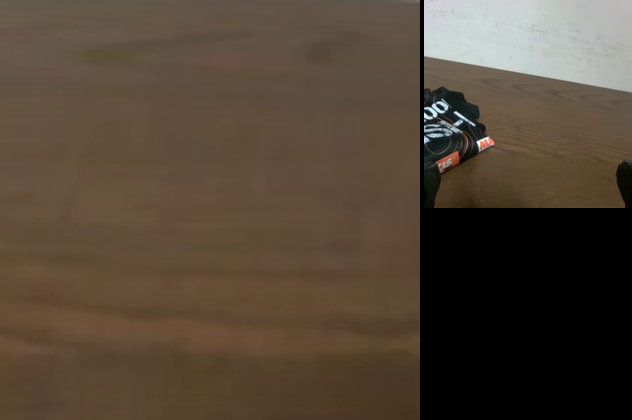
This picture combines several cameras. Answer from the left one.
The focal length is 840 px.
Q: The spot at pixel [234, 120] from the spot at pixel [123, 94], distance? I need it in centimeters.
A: roughly 7.0 cm
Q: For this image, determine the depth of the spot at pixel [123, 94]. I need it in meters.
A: roughly 0.490 m
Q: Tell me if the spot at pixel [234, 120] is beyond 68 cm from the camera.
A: no
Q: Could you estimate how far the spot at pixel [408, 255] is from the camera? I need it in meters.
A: roughly 0.369 m
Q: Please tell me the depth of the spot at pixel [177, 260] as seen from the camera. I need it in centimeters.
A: roughly 37.6 cm
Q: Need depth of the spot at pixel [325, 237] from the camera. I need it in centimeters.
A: roughly 38.2 cm
